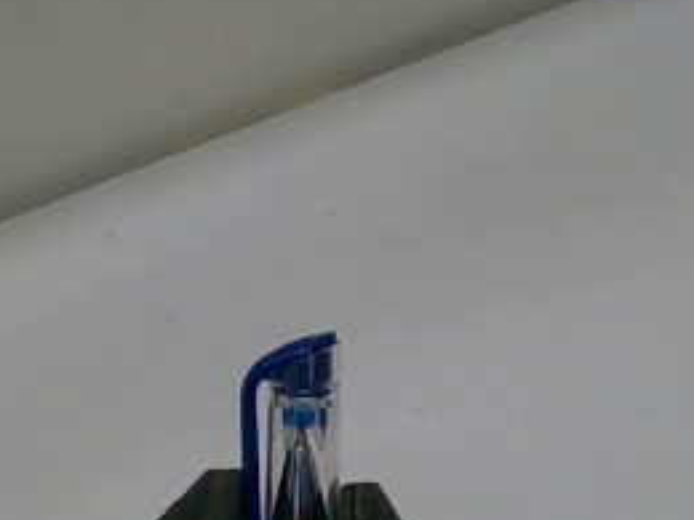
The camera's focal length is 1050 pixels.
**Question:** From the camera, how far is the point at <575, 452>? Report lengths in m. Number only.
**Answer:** 0.371

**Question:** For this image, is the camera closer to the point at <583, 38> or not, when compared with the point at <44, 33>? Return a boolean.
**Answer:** False

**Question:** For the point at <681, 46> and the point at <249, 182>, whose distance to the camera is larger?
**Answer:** point at <681, 46>

